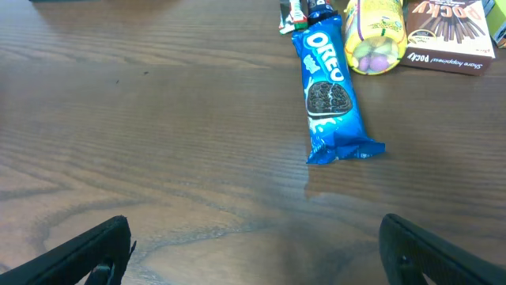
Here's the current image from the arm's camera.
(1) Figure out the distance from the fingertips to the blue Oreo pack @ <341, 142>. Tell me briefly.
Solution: Roughly 0.129 metres.
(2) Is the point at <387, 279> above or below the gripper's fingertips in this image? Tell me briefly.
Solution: In the image, the point at <387, 279> is below the gripper's fingertips.
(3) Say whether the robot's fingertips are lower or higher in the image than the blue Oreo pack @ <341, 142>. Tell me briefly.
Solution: In the image, the robot's fingertips appear lower than the blue Oreo pack @ <341, 142>.
